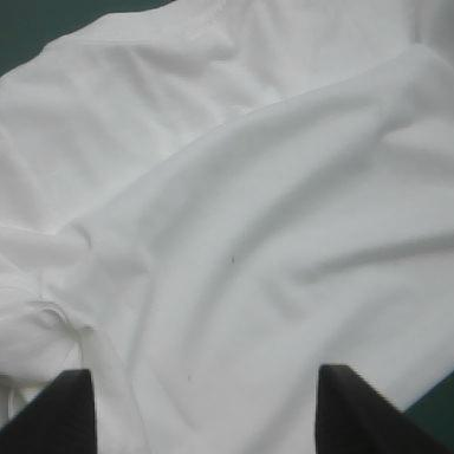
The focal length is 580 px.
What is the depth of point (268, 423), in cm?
35.3
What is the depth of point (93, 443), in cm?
11.6
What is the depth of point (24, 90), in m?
0.372
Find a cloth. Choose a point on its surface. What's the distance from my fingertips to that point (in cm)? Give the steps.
Where the fingertips would meet: pixel (209, 408), depth ≈ 12.0 cm
Cloth: pixel (211, 200), depth ≈ 37.4 cm
Ahead = object depth − fingertip depth = 37.4 − 12.0 = 25.4 cm
Right of the fingertips ≈ 0.4 cm
Down from the fingertips ≈ -6.6 cm
Total distance = √(ahead² + right² + down²) = √(25.4² + 0.4² + (-6.6)²) = 26.2 cm
